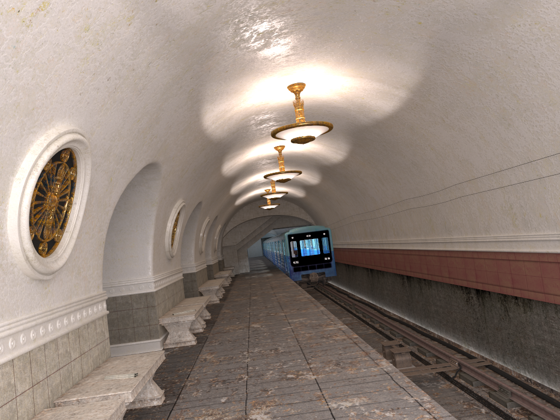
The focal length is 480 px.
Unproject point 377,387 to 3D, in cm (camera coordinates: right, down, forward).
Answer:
(96, 175, 479)

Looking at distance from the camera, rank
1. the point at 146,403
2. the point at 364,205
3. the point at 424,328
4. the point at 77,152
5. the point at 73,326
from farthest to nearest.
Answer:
1. the point at 364,205
2. the point at 424,328
3. the point at 146,403
4. the point at 73,326
5. the point at 77,152

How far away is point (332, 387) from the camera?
4.96 m

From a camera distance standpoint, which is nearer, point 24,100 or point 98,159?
point 24,100

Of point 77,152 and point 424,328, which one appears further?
point 424,328

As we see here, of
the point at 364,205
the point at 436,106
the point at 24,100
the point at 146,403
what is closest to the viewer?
the point at 24,100

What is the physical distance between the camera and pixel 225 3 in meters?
4.51

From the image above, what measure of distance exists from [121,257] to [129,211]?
32.1 inches

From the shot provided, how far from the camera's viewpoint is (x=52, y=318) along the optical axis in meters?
3.96

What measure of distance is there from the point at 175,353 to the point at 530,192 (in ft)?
18.8

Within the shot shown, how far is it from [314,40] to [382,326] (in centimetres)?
857

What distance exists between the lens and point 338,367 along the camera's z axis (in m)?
5.67

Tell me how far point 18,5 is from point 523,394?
6820mm

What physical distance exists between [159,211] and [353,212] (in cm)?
992

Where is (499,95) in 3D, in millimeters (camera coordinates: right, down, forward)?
(2699, -1405, 5977)

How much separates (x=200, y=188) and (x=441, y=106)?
6194 millimetres

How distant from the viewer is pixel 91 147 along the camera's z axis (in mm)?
4218

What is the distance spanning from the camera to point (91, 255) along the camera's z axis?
5046 mm

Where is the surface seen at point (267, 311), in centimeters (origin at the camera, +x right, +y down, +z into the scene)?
(-29, 233, 1113)

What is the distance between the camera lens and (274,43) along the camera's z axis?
19.5 feet

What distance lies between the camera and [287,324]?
9095 millimetres

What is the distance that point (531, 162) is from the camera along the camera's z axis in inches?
247

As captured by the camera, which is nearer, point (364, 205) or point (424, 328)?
point (424, 328)
